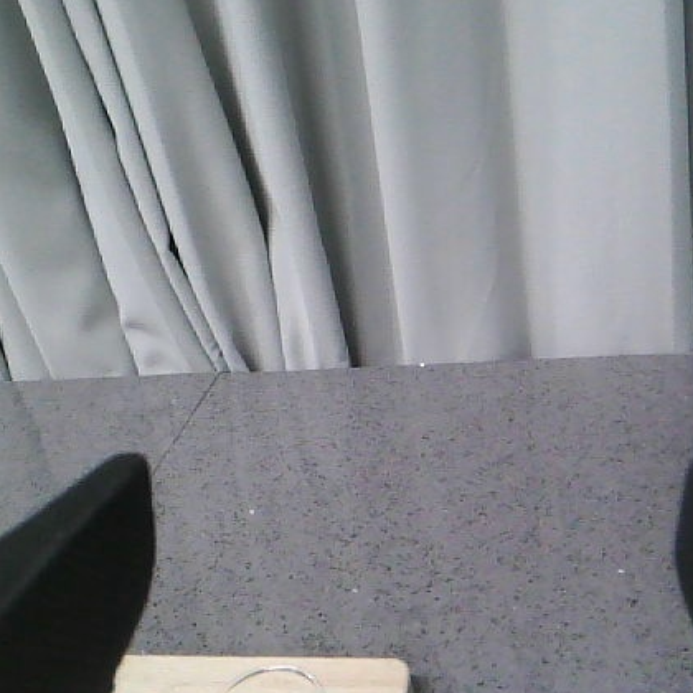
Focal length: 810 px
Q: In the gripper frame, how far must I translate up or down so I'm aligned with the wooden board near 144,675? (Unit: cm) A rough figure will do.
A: Down by 26 cm
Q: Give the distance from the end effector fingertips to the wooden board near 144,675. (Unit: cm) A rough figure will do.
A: Roughly 37 cm
